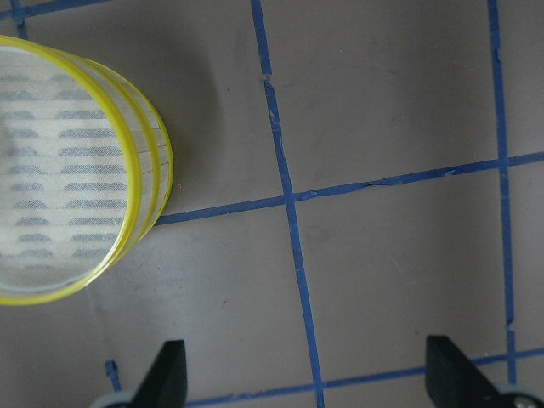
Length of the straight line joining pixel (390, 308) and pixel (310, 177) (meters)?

Around 0.180 meters, point to point.

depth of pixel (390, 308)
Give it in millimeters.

Maybe 455 millimeters.

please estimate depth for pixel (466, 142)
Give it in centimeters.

41.5 centimeters or so.

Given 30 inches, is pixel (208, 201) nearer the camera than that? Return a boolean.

true

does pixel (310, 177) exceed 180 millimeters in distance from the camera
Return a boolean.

true

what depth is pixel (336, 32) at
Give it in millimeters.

Looks like 394 millimeters.

